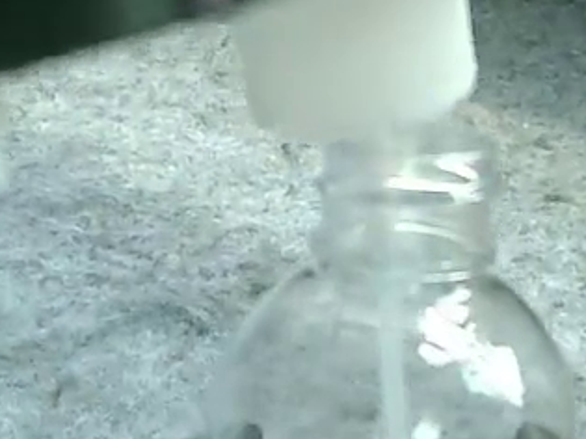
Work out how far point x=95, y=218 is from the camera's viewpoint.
269 millimeters
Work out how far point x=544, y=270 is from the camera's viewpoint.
249 millimeters
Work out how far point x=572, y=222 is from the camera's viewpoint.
262 millimeters
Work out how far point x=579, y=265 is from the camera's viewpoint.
249 millimeters
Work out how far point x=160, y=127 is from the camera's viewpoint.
300 millimeters
